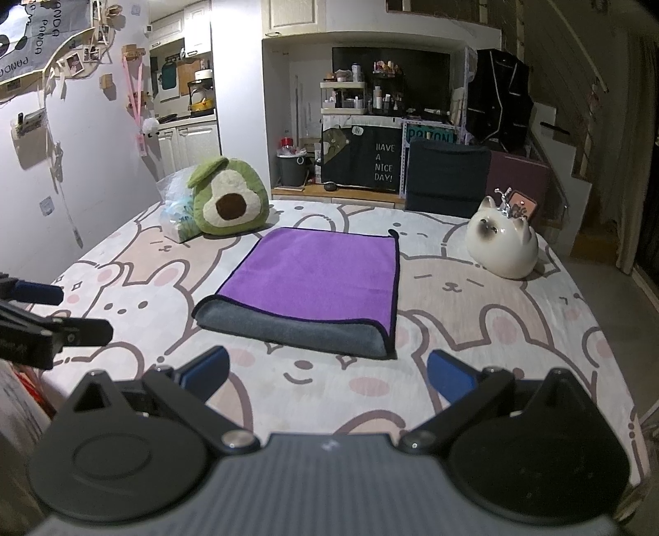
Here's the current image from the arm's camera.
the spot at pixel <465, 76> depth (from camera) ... 1.6 m
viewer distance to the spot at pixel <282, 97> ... 2.2 m
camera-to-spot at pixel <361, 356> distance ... 0.4 m
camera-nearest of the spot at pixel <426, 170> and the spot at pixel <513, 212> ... The spot at pixel <513, 212>
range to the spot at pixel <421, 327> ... 0.4 m
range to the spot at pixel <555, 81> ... 1.4 m
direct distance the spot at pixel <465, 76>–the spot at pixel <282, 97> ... 1.5 m
